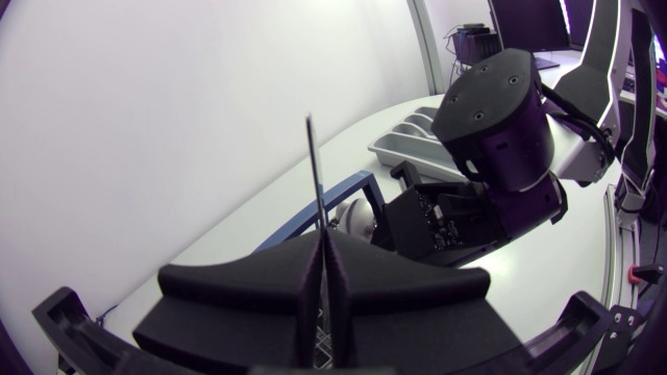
**Question:** Can you measure the spot at (367, 165) to the spot at (177, 150), in cm?
**Answer:** 52.5

**Question:** Not the pixel distance, the real one: how far is the spot at (139, 209) from the spot at (365, 58), in cm?
**Answer:** 100.0

**Question:** the spot at (365, 58) vs the spot at (367, 165), which is further away
**Answer:** spot at (365, 58)

**Question:** Is it the spot at (349, 121) or the spot at (177, 150) that's farther from the camera?
**Answer:** spot at (349, 121)

**Question:** Does the camera see the spot at (180, 99) at a greater distance than the spot at (268, 140)?
**Answer:** nope

**Question:** Could you estimate how far the spot at (139, 209) is from the camera, in cm?
**Answer:** 49.9

**Question:** how far away is the spot at (349, 121) from the spot at (180, 99)
Report lengths in cm.
**Answer:** 63.4

